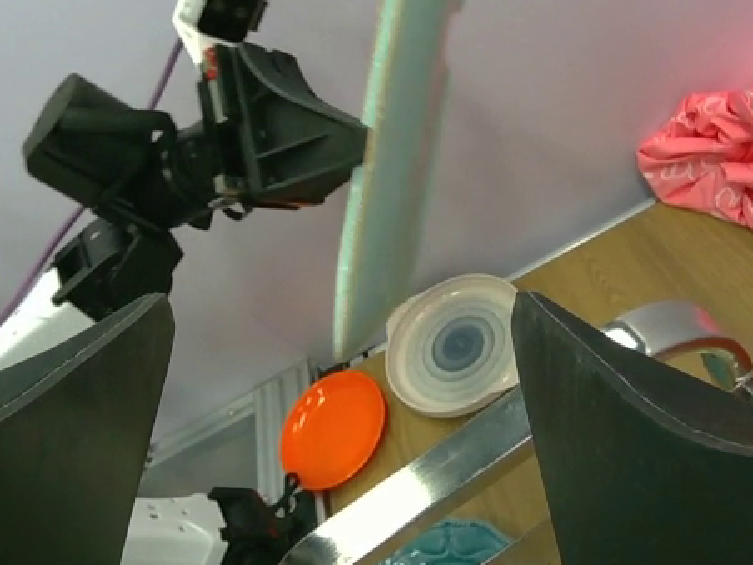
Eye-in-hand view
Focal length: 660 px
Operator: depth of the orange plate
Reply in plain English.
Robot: The orange plate sits about 0.791m away.
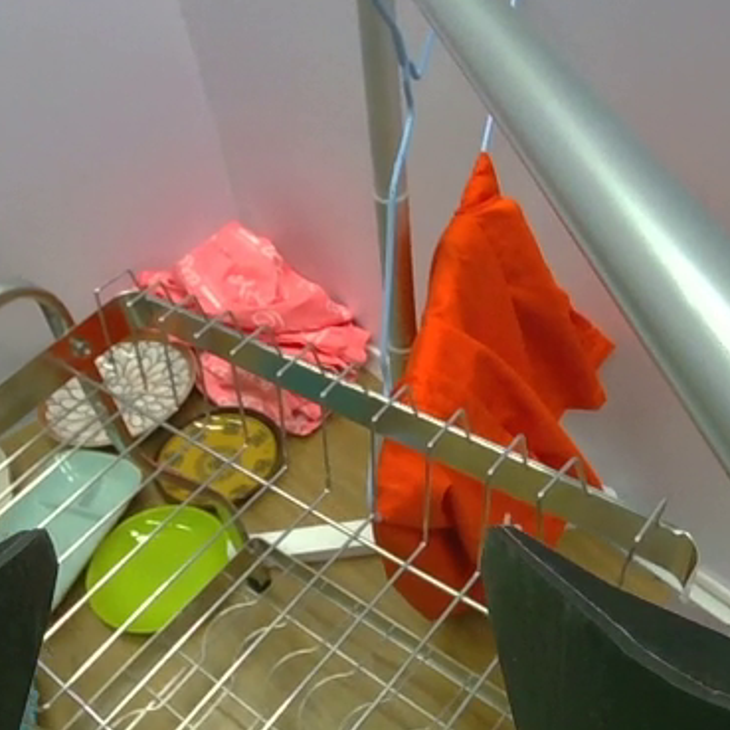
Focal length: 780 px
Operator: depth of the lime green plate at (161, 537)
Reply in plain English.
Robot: The lime green plate at (161, 537) sits about 0.812m away.
